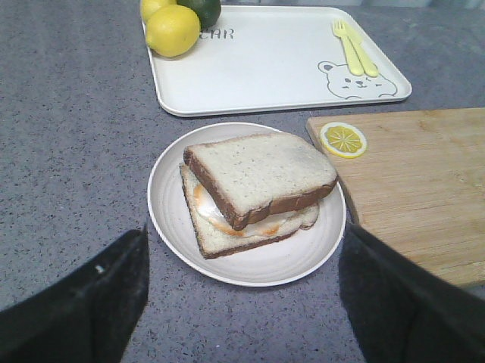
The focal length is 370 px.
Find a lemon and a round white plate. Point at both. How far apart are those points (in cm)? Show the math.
Lemon: pixel (172, 30), depth ≈ 50.2 cm
Round white plate: pixel (282, 262), depth ≈ 35.1 cm
Offset across the image ≈ 30.3 cm
Depth offset = 50.2 − 35.1 = 15.1 cm
Straight-line distance = √(offset across the image² + depth offset²) = √(30.3² + 15.1²) = 33.9 cm
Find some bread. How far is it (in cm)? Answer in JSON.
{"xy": [256, 177], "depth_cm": 34.9}
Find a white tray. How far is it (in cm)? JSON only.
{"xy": [267, 58], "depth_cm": 58.7}
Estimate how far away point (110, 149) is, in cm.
41.4
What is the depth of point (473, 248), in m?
0.396
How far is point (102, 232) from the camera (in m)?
0.347
